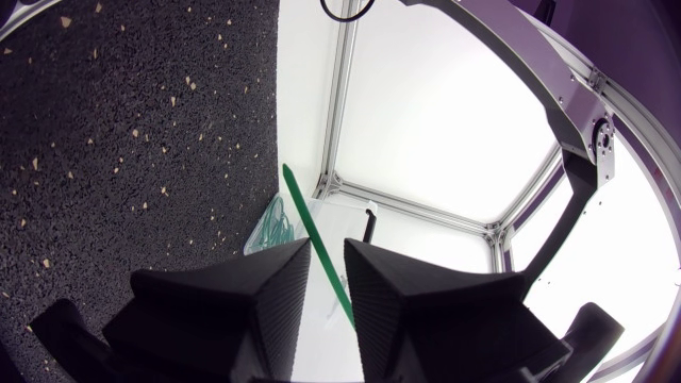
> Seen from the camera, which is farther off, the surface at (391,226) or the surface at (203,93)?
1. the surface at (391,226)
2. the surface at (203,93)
1. the surface at (391,226)
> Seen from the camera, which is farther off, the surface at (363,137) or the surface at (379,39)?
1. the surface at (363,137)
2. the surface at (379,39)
1. the surface at (363,137)
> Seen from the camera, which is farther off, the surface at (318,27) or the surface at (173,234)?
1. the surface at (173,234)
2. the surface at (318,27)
2. the surface at (318,27)
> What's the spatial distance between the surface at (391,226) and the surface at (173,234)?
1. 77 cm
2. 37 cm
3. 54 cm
1. 77 cm
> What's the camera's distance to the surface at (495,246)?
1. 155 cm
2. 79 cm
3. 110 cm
2. 79 cm
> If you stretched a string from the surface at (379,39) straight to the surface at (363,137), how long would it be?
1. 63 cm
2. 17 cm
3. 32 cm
3. 32 cm
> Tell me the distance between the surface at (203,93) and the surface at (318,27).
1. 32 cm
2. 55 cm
1. 32 cm
